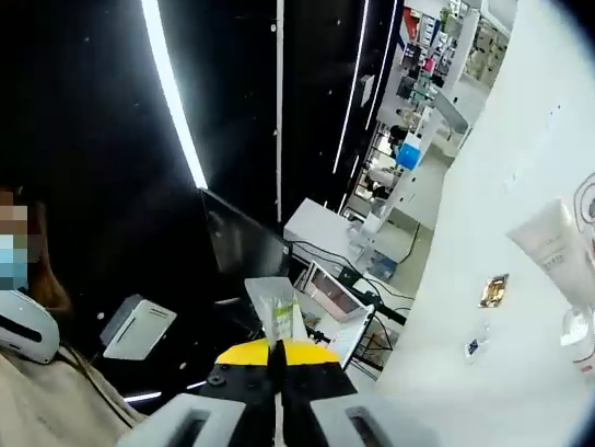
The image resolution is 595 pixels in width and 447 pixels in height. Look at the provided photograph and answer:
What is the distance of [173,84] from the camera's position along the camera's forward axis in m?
1.206

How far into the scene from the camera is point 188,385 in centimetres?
387.1

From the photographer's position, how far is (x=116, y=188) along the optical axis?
1514 mm

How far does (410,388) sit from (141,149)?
87.54 inches

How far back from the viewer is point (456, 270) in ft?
1.628

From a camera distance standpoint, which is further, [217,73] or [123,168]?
[217,73]

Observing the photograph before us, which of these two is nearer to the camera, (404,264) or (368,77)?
(404,264)

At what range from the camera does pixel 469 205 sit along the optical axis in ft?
1.905

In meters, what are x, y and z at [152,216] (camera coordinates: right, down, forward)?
(-1.459, -0.092, 2.003)

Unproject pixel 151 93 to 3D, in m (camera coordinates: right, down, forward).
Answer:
(-1.148, -1.089, 1.375)

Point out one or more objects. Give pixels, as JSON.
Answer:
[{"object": "pouch", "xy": [277, 307]}]

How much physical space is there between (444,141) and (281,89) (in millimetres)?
2159

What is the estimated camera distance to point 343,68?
360.9cm

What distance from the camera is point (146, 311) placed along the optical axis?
6.776ft

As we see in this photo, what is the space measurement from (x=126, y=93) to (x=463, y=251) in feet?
7.068

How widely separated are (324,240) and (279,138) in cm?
229.1

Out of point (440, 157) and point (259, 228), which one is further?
point (440, 157)

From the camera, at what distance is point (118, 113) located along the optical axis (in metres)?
1.222
